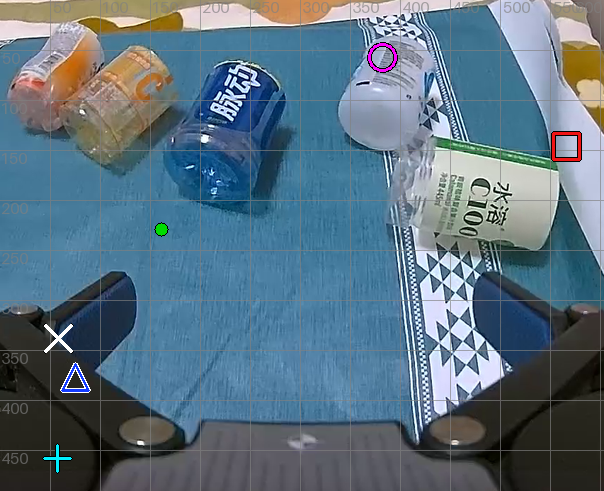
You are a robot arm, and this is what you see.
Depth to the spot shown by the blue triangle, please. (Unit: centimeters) Approximately 7.2 cm.
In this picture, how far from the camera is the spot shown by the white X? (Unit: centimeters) Approximately 9.6 cm.
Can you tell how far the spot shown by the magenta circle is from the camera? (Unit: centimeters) Approximately 36.8 cm.
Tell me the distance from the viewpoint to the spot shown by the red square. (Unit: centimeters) Approximately 33.8 cm.
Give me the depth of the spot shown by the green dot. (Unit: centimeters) Approximately 36.3 cm.
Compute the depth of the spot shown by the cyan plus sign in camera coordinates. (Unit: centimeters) Approximately 5.3 cm.
